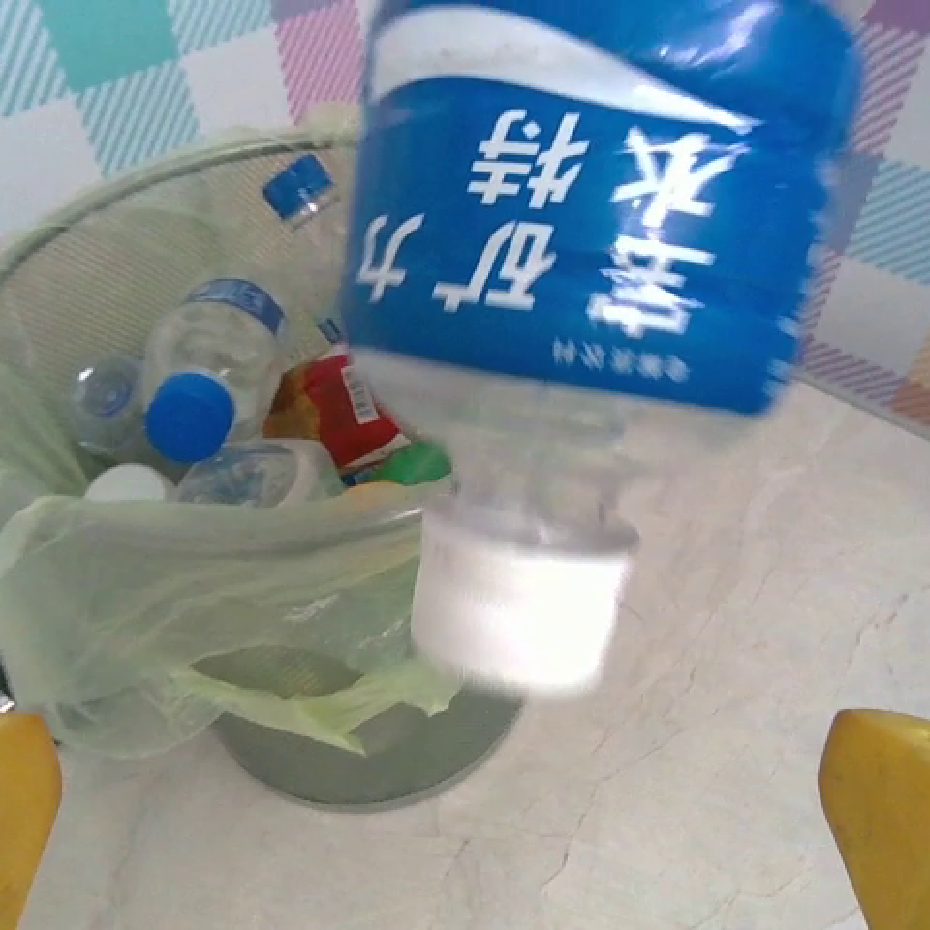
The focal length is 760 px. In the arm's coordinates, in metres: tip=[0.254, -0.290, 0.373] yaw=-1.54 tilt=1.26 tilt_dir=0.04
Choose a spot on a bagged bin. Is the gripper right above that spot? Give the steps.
Bagged bin: at (33, 330)
Spot straight below the gripper: below the image
Gap right in the image ≈ -0.172 m
Gap up in the image ≈ 0.230 m
Image right, in the arm's axes = (cos(yaw), sin(yaw)) = (cos(-1.54), sin(-1.54)) = (0.031, -1.000)
Image up, in the arm's axes = (-sin(yaw), cos(yaw)) = (1.000, 0.031)
Move = gap right * image right + gap up * image up = -0.172 * (0.031, -1.000) + 0.230 * (1.000, 0.031) = (0.225, 0.179) m
Target = tip + move = (0.254, -0.290) + (0.225, 0.179) = (0.479, -0.111) m
Length of the move = sqrt(0.225^2 + 0.179^2) = 0.288 m
Lined up (within 0.02 m)? 0.288 >= 0.02, so no
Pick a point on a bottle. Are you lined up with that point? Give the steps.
Bottle: at (599, 216)
Spot straight below the gripper: below the image
Gap right in the image ≈ 0.019 m
Gap up in the image ≈ 0.034 m
Image right, in the arm's axes = (cos(yaw), sin(yaw)) = (cos(-1.54), sin(-1.54)) = (0.031, -1.000)
Image up, in the arm's axes = (-sin(yaw), cos(yaw)) = (1.000, 0.031)
Move = gap right * image right + gap up * image up = 0.019 * (0.031, -1.000) + 0.034 * (1.000, 0.031) = (0.035, -0.018) m
Target = tip + move = (0.254, -0.290) + (0.035, -0.018) = (0.289, -0.308) m
Length of the move = sqrt(0.035^2 + (-0.018)^2) = 0.039 m
Lined up (within 0.02 m)? 0.039 >= 0.02, so no
